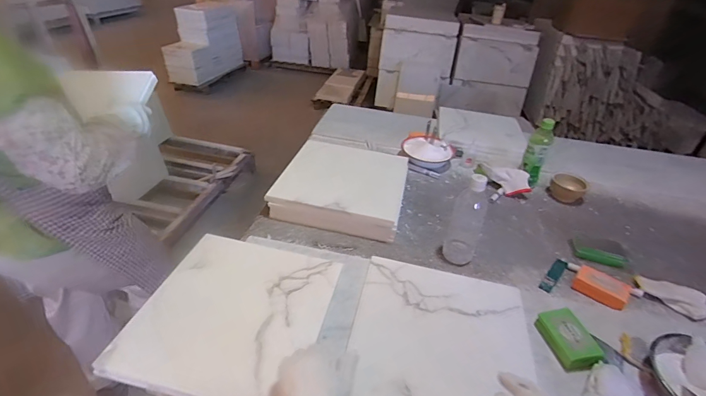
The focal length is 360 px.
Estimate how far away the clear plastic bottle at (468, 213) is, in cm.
75.6
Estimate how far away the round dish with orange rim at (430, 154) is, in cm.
114.6
